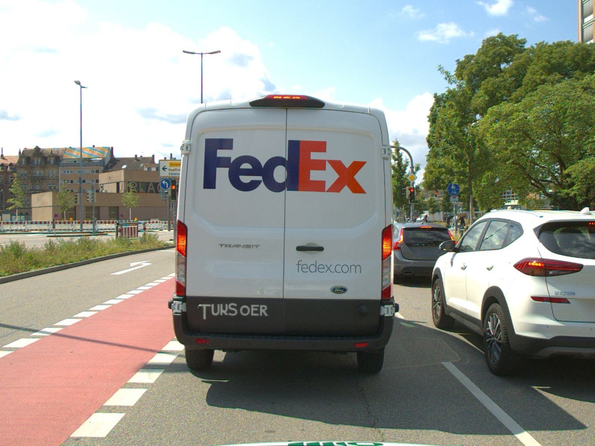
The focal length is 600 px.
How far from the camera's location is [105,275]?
15245mm

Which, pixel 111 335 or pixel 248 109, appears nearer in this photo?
pixel 248 109

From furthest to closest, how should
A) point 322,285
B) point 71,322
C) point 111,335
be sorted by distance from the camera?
point 71,322
point 111,335
point 322,285

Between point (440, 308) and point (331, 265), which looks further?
point (440, 308)

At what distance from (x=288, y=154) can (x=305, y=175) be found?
23 cm

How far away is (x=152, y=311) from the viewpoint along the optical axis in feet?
32.1

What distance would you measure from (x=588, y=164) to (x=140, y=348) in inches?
994

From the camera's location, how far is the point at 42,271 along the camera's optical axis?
1522cm

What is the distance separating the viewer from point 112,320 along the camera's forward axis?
29.1ft

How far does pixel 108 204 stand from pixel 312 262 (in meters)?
77.3

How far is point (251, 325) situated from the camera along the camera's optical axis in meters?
5.09

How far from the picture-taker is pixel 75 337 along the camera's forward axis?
7719mm

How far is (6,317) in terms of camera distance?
356 inches

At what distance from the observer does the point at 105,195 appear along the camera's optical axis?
7806 centimetres

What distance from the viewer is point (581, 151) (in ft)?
95.5

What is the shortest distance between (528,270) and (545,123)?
2726cm

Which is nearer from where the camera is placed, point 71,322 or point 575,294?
point 575,294

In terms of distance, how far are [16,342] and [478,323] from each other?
18.3ft

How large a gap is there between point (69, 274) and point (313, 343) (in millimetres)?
11970

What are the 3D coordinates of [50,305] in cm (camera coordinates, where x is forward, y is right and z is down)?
(1033, -424, 135)

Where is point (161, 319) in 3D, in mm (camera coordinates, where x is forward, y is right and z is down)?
(9069, -2049, 1390)

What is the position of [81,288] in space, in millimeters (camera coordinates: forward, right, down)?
(12633, -4531, 1318)

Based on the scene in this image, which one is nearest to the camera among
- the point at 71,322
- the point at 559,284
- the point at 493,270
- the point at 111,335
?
the point at 559,284
